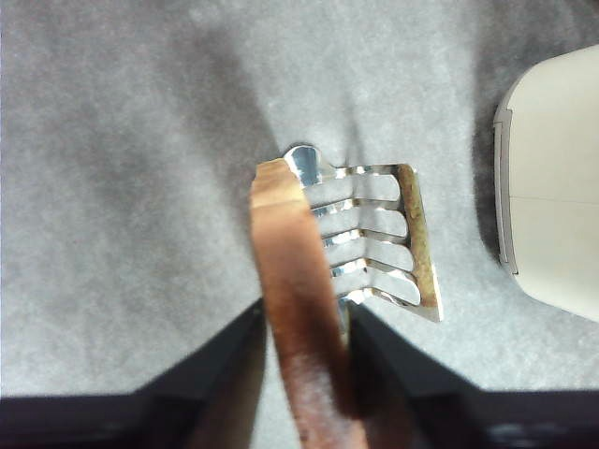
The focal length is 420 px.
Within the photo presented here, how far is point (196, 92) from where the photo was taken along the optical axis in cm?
22.7

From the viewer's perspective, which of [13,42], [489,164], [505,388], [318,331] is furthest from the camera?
[505,388]

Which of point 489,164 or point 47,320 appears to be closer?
point 47,320

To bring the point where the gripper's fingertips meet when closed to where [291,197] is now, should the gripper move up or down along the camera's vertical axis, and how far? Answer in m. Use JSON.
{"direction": "up", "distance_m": 0.037}

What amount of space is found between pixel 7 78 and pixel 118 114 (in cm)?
5.2

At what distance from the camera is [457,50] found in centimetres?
26.2

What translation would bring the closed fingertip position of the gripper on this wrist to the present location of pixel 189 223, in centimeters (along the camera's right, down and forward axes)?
(-6.5, -3.1, 11.1)

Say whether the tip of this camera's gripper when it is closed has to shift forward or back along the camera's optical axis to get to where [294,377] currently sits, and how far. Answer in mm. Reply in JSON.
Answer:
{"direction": "back", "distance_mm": 24}

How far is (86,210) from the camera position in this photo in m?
0.220

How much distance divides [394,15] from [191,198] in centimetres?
15.8

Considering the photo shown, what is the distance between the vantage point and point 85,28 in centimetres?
21.0

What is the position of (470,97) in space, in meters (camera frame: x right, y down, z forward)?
(0.103, -0.080, 0.268)

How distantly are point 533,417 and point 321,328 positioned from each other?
0.173 feet

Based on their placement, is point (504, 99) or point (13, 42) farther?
point (504, 99)

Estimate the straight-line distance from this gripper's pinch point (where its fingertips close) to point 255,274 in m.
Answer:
0.127

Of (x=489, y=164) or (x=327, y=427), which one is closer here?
(x=327, y=427)

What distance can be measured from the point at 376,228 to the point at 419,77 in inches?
3.74

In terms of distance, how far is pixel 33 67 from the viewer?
0.678 feet

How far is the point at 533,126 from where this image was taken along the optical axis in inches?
8.90

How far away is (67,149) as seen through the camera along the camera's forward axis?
21.5 cm

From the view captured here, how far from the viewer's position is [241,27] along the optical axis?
229 millimetres

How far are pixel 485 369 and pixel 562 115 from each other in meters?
0.177

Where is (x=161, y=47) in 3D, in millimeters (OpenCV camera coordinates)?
(-75, -92, 220)

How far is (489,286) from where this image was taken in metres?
0.289

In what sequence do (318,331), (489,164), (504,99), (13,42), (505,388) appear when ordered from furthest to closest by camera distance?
(505,388), (489,164), (504,99), (13,42), (318,331)

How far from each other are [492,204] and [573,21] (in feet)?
0.432

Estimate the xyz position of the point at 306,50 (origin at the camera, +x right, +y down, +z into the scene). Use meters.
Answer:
(0.000, -0.098, 0.239)
